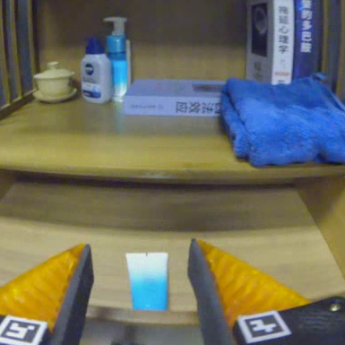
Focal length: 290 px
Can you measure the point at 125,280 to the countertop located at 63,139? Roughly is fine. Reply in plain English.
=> The straight-line distance between the point at 125,280 and the countertop located at 63,139 is 22cm.
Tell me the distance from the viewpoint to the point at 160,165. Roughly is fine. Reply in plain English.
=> The point at 160,165 sits 32cm from the camera.
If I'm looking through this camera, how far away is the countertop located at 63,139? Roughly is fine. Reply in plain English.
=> In this image, the depth of the countertop located at 63,139 is roughly 37cm.
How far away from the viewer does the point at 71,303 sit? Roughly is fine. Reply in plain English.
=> Seen from the camera, the point at 71,303 lies at a depth of 9cm.
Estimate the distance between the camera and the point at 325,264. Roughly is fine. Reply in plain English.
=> The distance between the lens and the point at 325,264 is 33cm.
